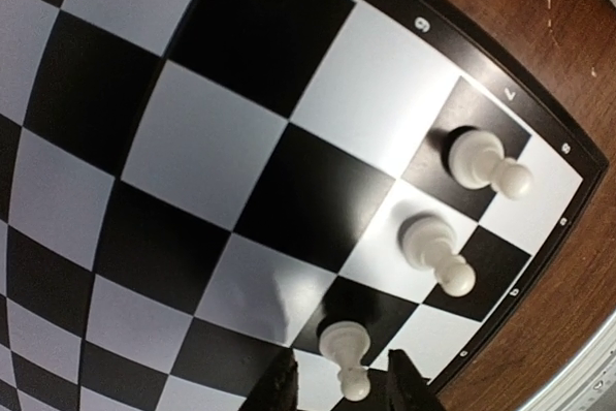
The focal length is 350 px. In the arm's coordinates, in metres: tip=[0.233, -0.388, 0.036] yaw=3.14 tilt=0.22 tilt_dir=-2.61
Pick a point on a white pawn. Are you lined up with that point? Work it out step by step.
White pawn: at (345, 342)
Where the gripper would land: (343, 365)
Error right in the picture ≈ 0.001 m
Error up in the picture ≈ 0.006 m
Picture right, in the arm's axes = (cos(yaw), sin(yaw)) = (cos(3.14), sin(3.14)) = (-1.000, 0.002)
Picture up, in the arm's axes = (-sin(yaw), cos(yaw)) = (-0.002, -1.000)
Move = error right · picture right + error up · picture up = 0.001 · (-1.000, 0.002) + 0.006 · (-0.002, -1.000) = (-0.001, -0.006) m
Target = tip + move = (0.233, -0.388) + (-0.001, -0.006) = (0.232, -0.394) m
Distance to move = √((-0.001)² + (-0.006)²) = 0.006 m
Lined up (within 0.02 m)? 0.006 < 0.02, so yes
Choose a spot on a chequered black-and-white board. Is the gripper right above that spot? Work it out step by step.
Chequered black-and-white board: at (217, 168)
Where the gripper would land: (343, 365)
Error right in the picture ≈ -0.028 m
Error up in the picture ≈ 0.058 m
Picture right, in the arm's axes = (cos(yaw), sin(yaw)) = (cos(3.14), sin(3.14)) = (-1.000, 0.002)
Picture up, in the arm's axes = (-sin(yaw), cos(yaw)) = (-0.002, -1.000)
Move = error right · picture right + error up · picture up = -0.028 · (-1.000, 0.002) + 0.058 · (-0.002, -1.000) = (0.028, -0.058) m
Target = tip + move = (0.233, -0.388) + (0.028, -0.058) = (0.261, -0.446) m
Distance to move = √(0.028² + (-0.058)²) = 0.064 m
Lined up (within 0.02 m)? 0.064 ≥ 0.02, so no
